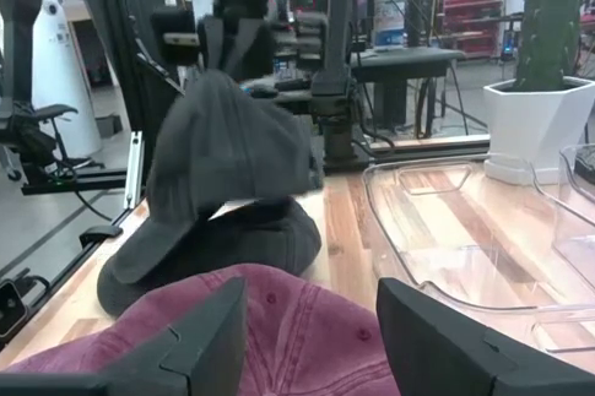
How far would my fingertips travel in a straight line to get to the brim seen at (150,251)? I need it in inches.
Something like 12.3 inches.

